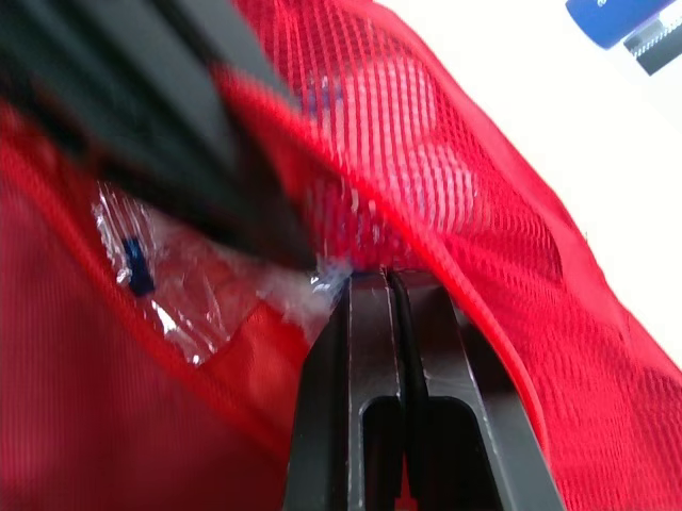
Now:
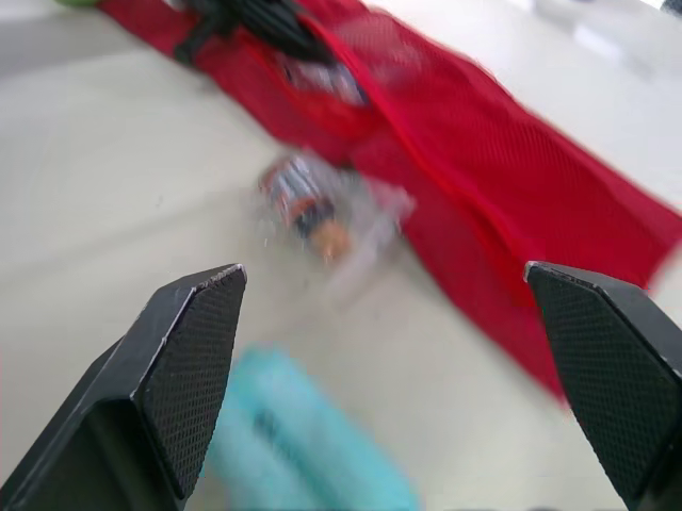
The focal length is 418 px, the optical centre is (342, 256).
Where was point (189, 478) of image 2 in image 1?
on the gripper
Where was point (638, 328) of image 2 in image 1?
on the gripper
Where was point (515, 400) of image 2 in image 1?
out of view
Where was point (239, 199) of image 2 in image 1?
out of view
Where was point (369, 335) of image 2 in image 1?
out of view
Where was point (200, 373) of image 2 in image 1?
on the gripper
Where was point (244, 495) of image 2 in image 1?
out of view
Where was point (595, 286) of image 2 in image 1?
on the gripper
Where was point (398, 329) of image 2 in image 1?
out of view
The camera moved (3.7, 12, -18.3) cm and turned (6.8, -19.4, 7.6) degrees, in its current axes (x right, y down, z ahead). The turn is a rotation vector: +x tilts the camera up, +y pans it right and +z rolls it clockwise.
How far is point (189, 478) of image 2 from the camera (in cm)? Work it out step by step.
In image 1: it moves with the camera, so can't triangulate
Estimated depth ≈ 6.8 cm
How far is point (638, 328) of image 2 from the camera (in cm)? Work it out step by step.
In image 1: it moves with the camera, so can't triangulate
Estimated depth ≈ 6.4 cm
